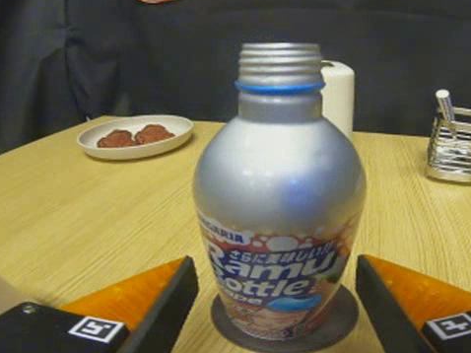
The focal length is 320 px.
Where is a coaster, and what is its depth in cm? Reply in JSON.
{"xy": [338, 325], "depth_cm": 17.3}
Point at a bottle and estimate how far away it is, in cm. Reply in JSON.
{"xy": [278, 200], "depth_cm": 10.6}
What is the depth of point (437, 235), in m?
0.28
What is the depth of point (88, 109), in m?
0.78
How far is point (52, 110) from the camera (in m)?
0.74
